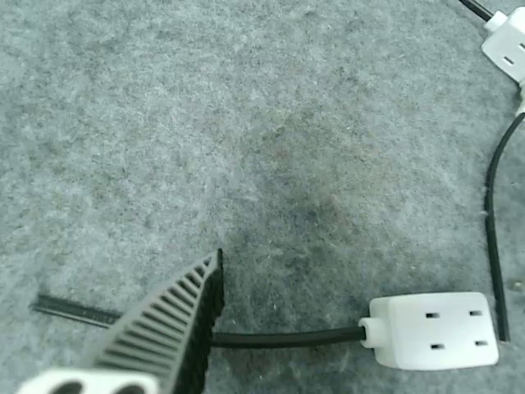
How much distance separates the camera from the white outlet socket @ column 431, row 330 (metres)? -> Close to 0.149 m.
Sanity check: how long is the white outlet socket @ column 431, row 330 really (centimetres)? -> I'd say 5.6 cm.
